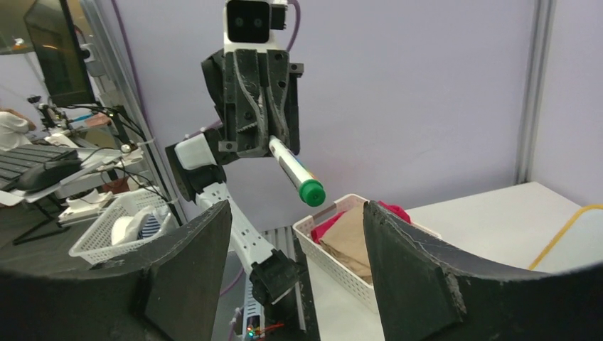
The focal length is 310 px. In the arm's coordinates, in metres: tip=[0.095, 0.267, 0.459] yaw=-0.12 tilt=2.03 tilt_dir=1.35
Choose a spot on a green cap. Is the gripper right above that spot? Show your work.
Green cap: at (313, 195)
Going straight down, the gripper lands at: (296, 206)
Offset right in the image ~ 0.010 m
Offset up in the image ~ -0.019 m, after correcting for the viewing angle (in raw pixels, the point is above the landing spot)
Image right, in the arm's axes = (cos(yaw), sin(yaw)) = (cos(-0.12), sin(-0.12)) = (0.993, -0.120)
Image up, in the arm's axes = (-sin(yaw), cos(yaw)) = (0.120, 0.993)
Move = offset right * image right + offset up * image up = 0.010 * (0.993, -0.120) + (-0.019) * (0.120, 0.993) = (0.008, -0.020) m
New position = tip + move = (0.095, 0.267) + (0.008, -0.020) = (0.103, 0.247) m
Length of the move = sqrt(0.008**2 + (-0.020)**2) = 0.022 m
Lined up (within 0.02 m)? 0.022 >= 0.02, so no
